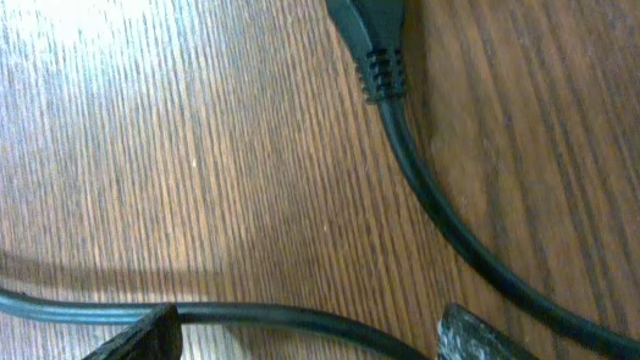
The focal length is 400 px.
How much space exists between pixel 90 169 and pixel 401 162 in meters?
0.093

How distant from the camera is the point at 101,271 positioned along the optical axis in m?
0.116

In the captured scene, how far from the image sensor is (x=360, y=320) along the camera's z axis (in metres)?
0.106

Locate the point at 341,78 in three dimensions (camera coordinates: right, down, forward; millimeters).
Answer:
(6, -29, 113)

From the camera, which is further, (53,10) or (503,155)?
(53,10)

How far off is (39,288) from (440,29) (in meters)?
0.141

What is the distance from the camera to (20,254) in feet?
0.393

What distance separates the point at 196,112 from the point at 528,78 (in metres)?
0.094

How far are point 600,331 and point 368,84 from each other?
84 mm

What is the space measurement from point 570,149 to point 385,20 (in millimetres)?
59

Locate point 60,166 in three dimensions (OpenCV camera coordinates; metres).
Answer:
(-0.081, -0.004, 0.121)

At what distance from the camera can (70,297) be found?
116mm

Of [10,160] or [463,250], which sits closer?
[463,250]

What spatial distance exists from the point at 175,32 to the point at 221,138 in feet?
0.123

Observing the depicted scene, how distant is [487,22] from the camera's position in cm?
11.0

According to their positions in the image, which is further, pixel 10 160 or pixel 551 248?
pixel 10 160

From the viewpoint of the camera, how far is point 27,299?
0.370 feet

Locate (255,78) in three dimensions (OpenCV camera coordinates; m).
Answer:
(-0.019, -0.030, 0.116)

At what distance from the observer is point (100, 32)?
0.124 m

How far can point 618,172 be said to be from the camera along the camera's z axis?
0.335 feet

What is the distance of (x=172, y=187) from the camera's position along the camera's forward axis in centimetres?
11.6
